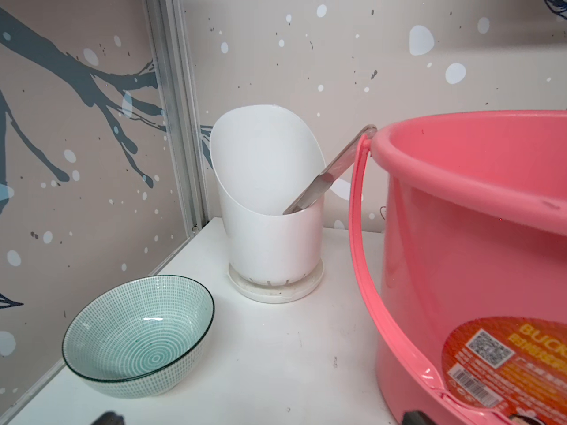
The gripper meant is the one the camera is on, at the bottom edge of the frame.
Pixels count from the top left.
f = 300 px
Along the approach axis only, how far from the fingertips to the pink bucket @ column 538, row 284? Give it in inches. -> Around 1.0 in to go.
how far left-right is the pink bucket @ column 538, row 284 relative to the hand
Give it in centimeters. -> I'd say 9.6 cm to the right.
